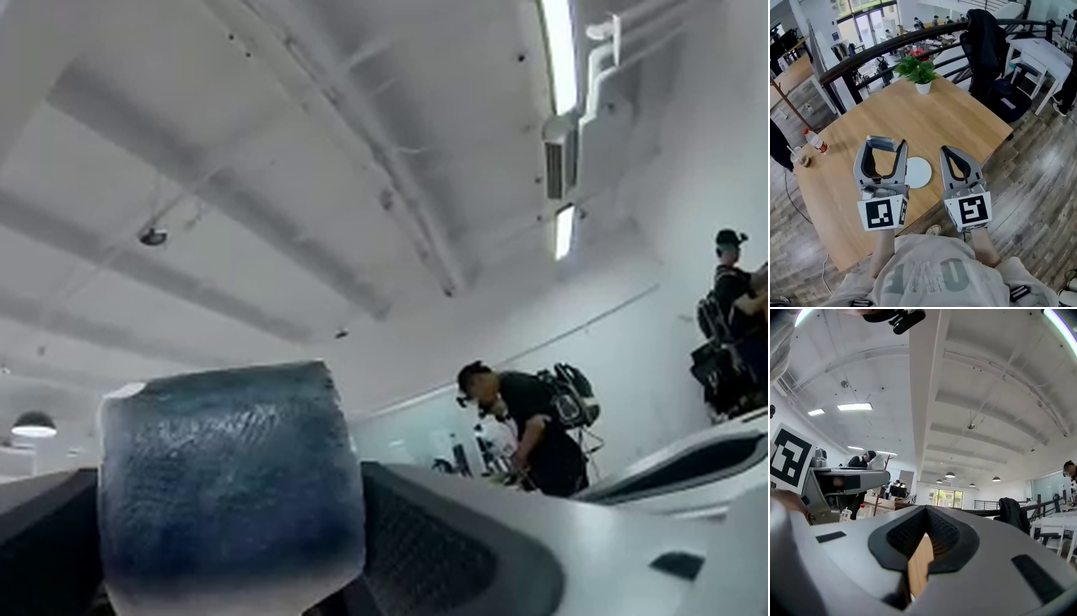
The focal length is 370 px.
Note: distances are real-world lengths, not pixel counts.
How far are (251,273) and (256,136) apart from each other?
6.452 ft

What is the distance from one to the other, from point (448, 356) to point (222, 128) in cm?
448.2

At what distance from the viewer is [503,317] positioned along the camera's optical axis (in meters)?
5.683

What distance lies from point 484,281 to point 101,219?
17.101ft

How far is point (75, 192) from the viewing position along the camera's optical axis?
2.206 meters

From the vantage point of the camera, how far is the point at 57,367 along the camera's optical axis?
389.8 cm

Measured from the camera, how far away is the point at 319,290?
5096 mm

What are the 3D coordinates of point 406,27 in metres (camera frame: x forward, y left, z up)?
(2.147, -0.270, 1.766)

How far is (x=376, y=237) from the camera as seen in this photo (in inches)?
173.43

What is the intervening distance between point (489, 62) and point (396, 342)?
4.249 metres

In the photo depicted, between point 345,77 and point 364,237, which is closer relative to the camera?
point 345,77

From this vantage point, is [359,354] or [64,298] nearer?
[64,298]

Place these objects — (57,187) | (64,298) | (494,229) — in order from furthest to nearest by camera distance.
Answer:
(494,229), (64,298), (57,187)

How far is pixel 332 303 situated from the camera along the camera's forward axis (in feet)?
18.187

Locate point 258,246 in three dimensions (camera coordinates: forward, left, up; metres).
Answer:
(3.804, 1.308, 0.669)

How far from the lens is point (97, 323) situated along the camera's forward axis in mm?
3740

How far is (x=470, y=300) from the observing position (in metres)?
5.923

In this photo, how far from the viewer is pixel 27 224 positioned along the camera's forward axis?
2.131m

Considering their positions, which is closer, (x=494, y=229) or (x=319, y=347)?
(x=494, y=229)

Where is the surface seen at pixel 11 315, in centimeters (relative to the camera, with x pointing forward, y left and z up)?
(269.2, 400.8, -12.8)

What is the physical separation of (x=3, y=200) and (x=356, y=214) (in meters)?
3.413

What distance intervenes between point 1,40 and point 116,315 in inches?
167.00

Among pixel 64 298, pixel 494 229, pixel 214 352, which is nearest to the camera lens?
pixel 64 298
